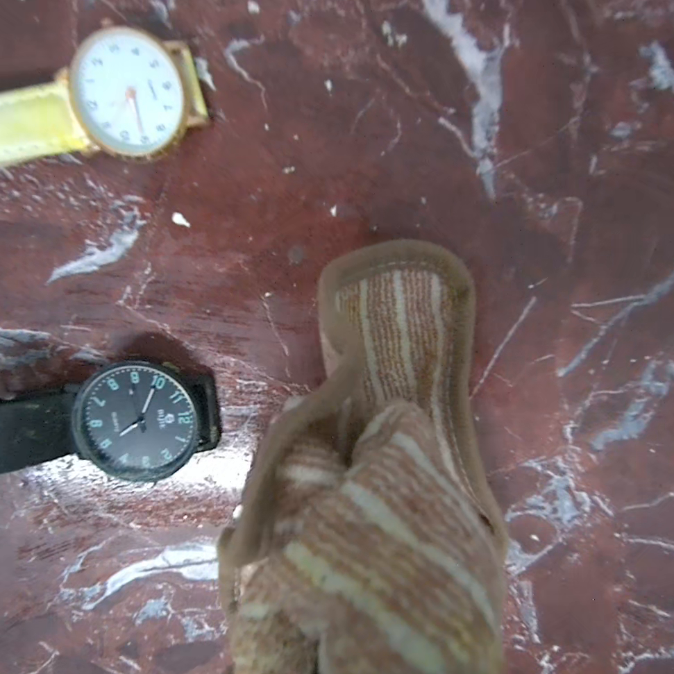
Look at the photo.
(1) If the black dial were pushed to the right in the image, would it end up nearer the photo's centre?
(a) yes (b) no
Solution: a
(2) If this photo were flipped left-to-right, on which side would the black dial appear, left or right?
(a) right (b) left
Solution: a
